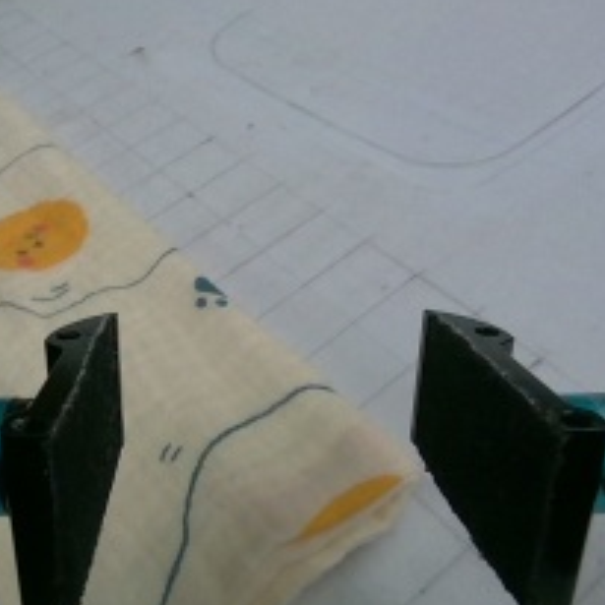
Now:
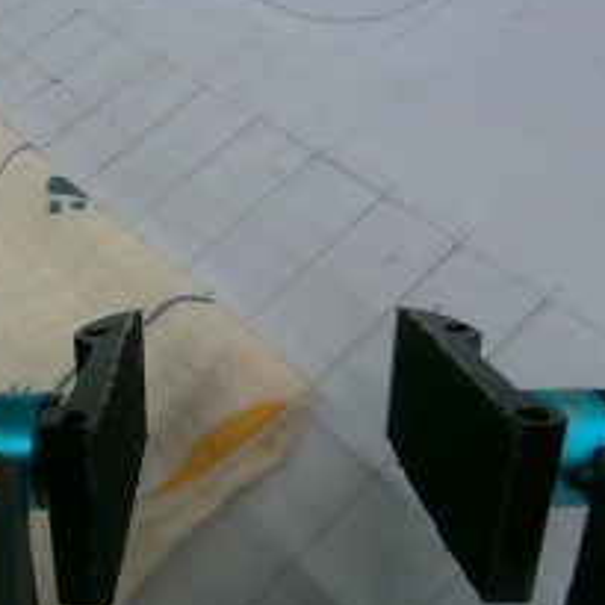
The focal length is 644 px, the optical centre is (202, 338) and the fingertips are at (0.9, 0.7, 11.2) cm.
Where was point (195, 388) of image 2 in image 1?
[324, 461]
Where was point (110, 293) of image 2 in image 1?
[249, 378]
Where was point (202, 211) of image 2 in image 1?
[318, 314]
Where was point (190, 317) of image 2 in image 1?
[317, 402]
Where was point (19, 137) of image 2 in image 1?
[167, 241]
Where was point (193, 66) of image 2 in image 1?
[309, 192]
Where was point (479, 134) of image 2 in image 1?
[556, 268]
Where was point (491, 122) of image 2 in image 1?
[566, 259]
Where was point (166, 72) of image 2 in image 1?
[286, 195]
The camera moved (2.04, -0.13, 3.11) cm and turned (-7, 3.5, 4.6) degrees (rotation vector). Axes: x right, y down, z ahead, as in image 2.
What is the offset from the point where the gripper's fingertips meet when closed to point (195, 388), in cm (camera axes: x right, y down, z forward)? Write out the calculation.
In image 1: (324, 461)
Lens distortion: small
With the camera's turn undone = (324, 461) rotated by (7, -3.5, -4.6) degrees = (288, 372)
Shift in x = 288 - 195 = 93 px
Pixels from centre = 288 - 202 = 86 px
Depth = (focal length × move right - pixels from centre × move ahead) / shift = (644 × 2.04 - 86 × 3.11) / 93 = (1313.76 - 267.46) / 93 = 1046.3 / 93 = 11.3 cm
Right of the camera = (x - centre x) × depth / focal length = (195 - 202) × 11.3 / 644 = -0.1 cm
Down from the camera = (y - centre y) × depth / focal length = (388 - 338) × 11.3 / 644 = 0.9 cm
Offset = (right, down, depth) - fingertips = (-0.1, 0.9, 11.3) - (0.9, 0.7, 11.2) = (-1.0, 0.2, 0.1) cm
Between the fingers? yes
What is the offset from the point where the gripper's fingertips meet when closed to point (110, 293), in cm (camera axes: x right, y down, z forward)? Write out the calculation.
In image 1: (249, 378)
Lens distortion: small
With the camera's turn undone = (249, 378) rotated by (7, -3.5, -4.6) degrees = (209, 297)
Shift in x = 209 - 110 = 99 px
Pixels from centre = 209 - 202 = 7 px
Depth = (focal length × move right - pixels from centre × move ahead) / shift = (644 × 2.04 - 7 × 3.11) / 99 = (1313.76 - 21.77) / 99 = 1291.99 / 99 = 13.1 cm
Right of the camera = (x - centre x) × depth / focal length = (110 - 202) × 13.1 / 644 = -1.9 cm
Down from the camera = (y - centre y) × depth / focal length = (293 - 338) × 13.1 / 644 = -0.9 cm
Offset = (right, down, depth) - fingertips = (-1.9, -0.9, 13.1) - (0.9, 0.7, 11.2) = (-2.8, -1.6, 1.9) cm
Between the fingers? no
